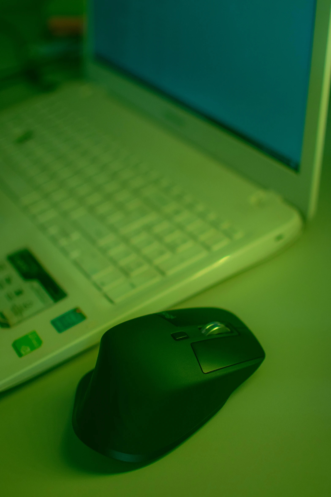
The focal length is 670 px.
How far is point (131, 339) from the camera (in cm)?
36.5
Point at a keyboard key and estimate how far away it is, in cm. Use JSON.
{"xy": [182, 260], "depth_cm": 44.8}
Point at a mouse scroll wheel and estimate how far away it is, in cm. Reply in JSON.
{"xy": [214, 329], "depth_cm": 38.9}
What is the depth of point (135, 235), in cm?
47.1
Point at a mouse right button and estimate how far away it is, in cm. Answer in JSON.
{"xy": [226, 352], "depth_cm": 38.1}
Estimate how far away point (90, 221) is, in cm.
49.0
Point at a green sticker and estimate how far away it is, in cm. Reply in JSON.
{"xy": [68, 320], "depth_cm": 41.9}
